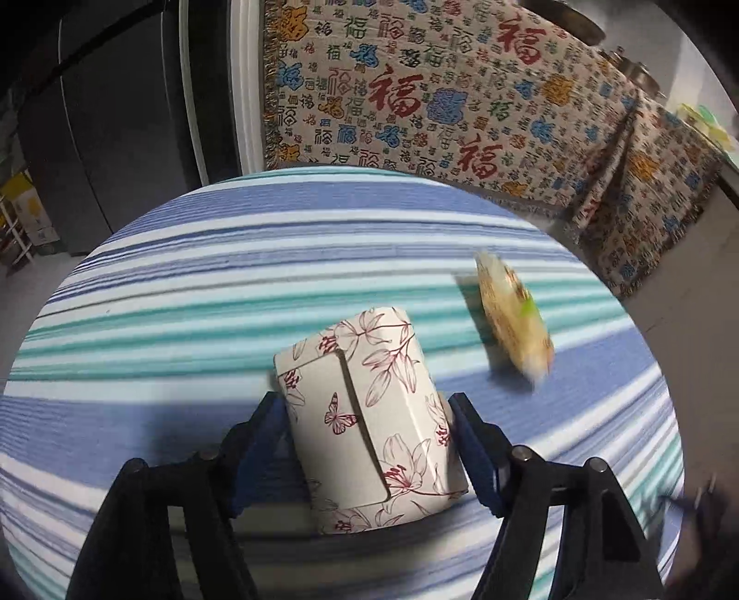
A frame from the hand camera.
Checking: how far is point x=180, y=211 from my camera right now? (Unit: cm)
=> I'd say 20.3 centimetres.
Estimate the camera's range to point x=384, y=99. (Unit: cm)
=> Approximately 49.2 centimetres.
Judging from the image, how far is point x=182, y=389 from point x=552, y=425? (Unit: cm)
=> Estimated: 21.5 centimetres.
